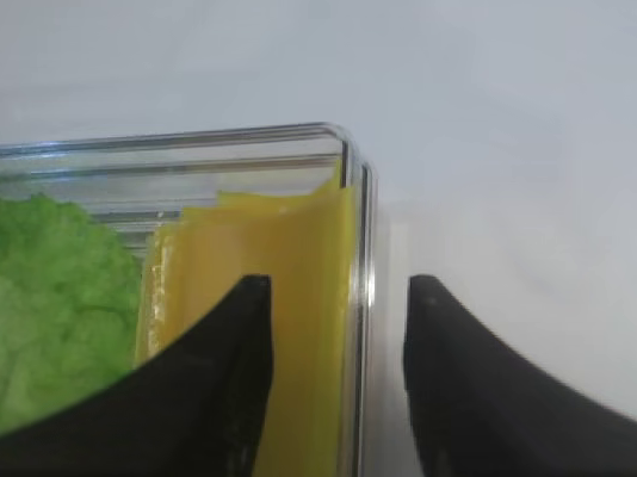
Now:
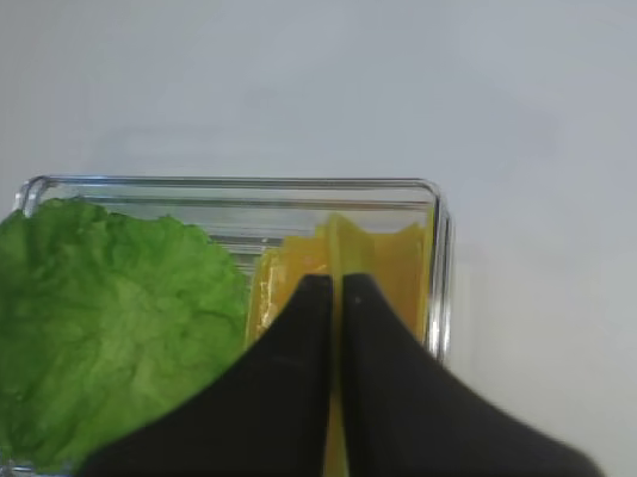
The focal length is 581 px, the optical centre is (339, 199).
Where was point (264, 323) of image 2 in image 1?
[157, 316]
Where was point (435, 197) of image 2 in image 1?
[343, 143]
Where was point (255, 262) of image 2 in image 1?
[148, 242]
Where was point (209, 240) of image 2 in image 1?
[90, 219]
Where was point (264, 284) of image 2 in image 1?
[156, 268]
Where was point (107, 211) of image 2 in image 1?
out of view
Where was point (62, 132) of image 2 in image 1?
out of view
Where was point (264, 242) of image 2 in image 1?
[159, 217]
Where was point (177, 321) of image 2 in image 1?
[56, 321]
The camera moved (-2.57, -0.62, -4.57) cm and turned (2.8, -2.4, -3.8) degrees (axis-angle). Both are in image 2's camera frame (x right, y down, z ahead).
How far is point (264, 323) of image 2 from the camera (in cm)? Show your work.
Match in image 1: (157, 316)
Lens distortion: small
Corrected for the turn = (157, 316) rotated by (-2.8, 2.4, 3.8) degrees = (173, 333)
Parallax in x = 173 - 264 = -91 px
Pixels from centre = 173 - 339 = -166 px
Depth = (focal length × move right - pixels from centre × move ahead) / parallax = (581 × (-2.57) - (-166) × (-4.57)) / (-91) = (-1493.17 - 758.62) / (-91) = -2251.79 / (-91) = 24.7 cm
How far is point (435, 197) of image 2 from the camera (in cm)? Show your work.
Match in image 1: (343, 143)
Lens distortion: small
Corrected for the turn = (343, 143) rotated by (-2.8, 2.4, 3.8) degrees = (370, 173)
Parallax in x = 370 - 435 = -65 px
Pixels from centre = 370 - 339 = 31 px
Depth = (focal length × move right - pixels from centre × move ahead) / parallax = (581 × (-2.57) - 31 × (-4.57)) / (-65) = (-1493.17 - (-141.67)) / (-65) = -1351.5 / (-65) = 20.8 cm
